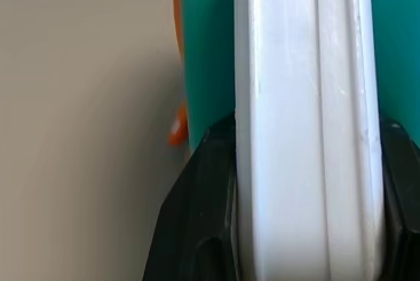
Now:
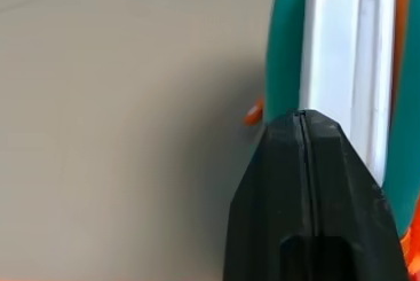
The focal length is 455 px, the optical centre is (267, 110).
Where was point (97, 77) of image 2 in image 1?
out of view
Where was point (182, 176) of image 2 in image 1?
[117, 217]
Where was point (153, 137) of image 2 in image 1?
[72, 179]
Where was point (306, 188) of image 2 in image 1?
on the gripper
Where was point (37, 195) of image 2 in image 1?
out of view
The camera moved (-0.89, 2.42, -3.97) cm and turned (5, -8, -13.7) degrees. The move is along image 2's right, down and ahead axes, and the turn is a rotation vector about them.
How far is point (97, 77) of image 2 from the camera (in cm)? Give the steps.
In image 1: out of view, so can't triangulate
Depth ≈ 38.3 cm
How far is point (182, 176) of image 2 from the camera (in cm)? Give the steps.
In image 1: (117, 217)
Lens distortion: small
Without the rotation = (117, 217) rotated by (-5, 8, 13.7) degrees = (157, 224)
Disparity in y = 224 - 176 = 48 px
Pixels from centre = 224 - 110 = 114 px
Depth = (focal length · move down - pixels from centre · move ahead) / disparity = (455 · 2.42 - 114 · (-3.97)) / 48 = (1101.1 - (-452.58)) / 48 = 1553.68 / 48 = 32.4 cm
